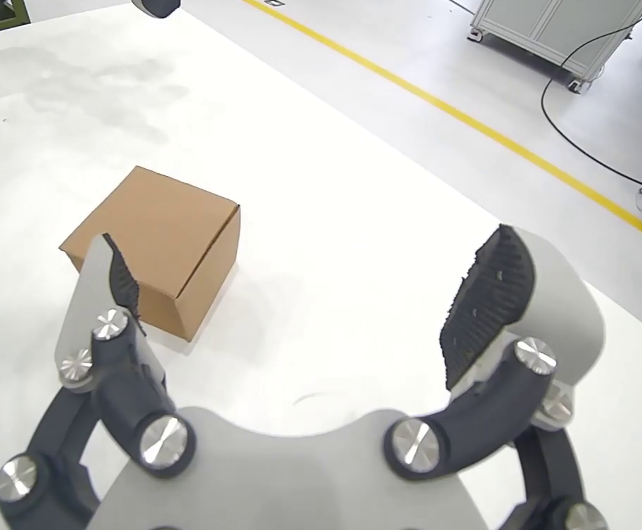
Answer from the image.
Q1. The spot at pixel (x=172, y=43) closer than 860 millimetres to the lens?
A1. Yes.

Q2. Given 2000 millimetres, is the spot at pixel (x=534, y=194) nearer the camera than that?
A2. Yes.

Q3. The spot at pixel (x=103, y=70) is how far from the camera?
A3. Around 399 millimetres.

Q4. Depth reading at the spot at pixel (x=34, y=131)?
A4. Around 327 millimetres.

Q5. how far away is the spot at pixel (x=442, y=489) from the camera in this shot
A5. Around 60 millimetres.

